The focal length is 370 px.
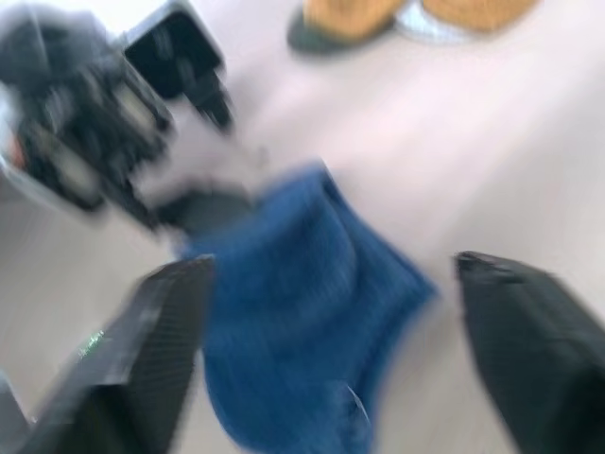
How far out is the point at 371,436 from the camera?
13.7 centimetres

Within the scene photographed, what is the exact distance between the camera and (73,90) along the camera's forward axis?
156 mm

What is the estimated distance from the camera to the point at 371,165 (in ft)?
0.678

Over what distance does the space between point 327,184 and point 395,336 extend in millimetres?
83

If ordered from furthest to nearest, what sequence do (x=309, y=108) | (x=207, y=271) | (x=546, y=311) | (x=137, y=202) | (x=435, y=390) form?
1. (x=309, y=108)
2. (x=137, y=202)
3. (x=435, y=390)
4. (x=207, y=271)
5. (x=546, y=311)

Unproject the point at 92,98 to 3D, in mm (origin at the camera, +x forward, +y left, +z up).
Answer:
(158, 88, 55)

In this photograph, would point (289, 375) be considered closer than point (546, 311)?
No

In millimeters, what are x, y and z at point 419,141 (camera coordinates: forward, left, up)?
(205, -67, 47)

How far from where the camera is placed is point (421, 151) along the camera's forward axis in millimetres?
202

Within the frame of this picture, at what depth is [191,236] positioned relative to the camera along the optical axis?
175mm

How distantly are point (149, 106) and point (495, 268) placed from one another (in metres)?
0.177

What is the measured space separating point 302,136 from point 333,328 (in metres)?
0.126

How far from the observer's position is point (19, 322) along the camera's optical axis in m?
0.222

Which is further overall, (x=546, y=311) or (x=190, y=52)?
(x=190, y=52)

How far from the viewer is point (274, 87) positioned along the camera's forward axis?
269mm

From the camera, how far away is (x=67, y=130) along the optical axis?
0.160 meters

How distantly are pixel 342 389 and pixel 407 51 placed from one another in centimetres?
21.2

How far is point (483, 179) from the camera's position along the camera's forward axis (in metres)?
0.183

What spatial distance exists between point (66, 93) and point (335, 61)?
17.4 cm

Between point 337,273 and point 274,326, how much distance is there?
0.118 feet

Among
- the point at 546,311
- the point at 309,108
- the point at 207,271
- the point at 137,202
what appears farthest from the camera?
the point at 309,108

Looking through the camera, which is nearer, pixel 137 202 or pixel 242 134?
pixel 137 202

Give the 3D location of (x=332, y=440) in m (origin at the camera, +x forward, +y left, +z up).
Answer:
(0.139, -0.013, -0.080)
